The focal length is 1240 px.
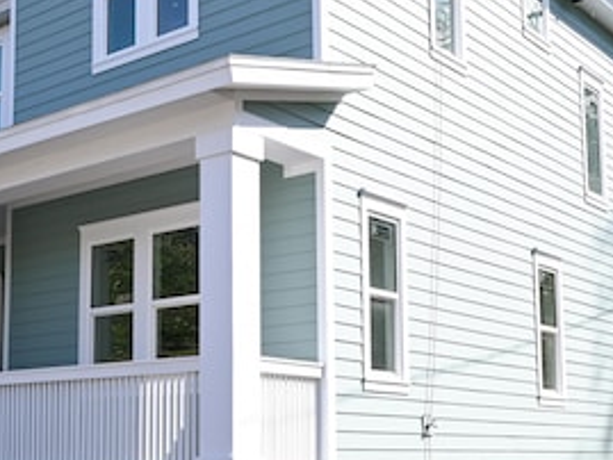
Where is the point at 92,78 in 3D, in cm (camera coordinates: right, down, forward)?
(-232, -165, 1331)

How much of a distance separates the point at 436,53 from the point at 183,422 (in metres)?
5.20

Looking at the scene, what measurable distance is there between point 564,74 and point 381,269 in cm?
575

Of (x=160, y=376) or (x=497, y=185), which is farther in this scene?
(x=497, y=185)

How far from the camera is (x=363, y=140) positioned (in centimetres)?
1147

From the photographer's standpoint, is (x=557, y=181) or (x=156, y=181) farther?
(x=557, y=181)

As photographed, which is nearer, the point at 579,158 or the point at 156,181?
the point at 156,181

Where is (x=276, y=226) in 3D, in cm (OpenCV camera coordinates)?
(-27, -3, 1106)

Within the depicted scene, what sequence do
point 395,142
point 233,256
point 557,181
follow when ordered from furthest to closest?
point 557,181 > point 395,142 > point 233,256

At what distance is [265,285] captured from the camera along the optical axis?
11046 millimetres

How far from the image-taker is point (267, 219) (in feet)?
36.5

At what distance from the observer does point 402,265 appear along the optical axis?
11834mm

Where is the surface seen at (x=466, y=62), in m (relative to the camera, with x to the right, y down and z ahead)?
(1.73, -1.83, 13.69)

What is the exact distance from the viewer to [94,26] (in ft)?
43.6

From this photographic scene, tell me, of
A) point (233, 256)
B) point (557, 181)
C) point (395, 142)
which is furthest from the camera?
point (557, 181)

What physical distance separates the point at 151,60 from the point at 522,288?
16.2ft

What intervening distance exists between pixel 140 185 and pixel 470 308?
3620mm

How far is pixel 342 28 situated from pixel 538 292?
4.74m

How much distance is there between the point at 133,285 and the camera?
492 inches

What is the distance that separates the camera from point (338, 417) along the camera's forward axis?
10.7 meters

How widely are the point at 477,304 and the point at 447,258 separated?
0.75 meters

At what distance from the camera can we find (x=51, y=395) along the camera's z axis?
1086cm

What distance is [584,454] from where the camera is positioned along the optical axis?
15.4 m
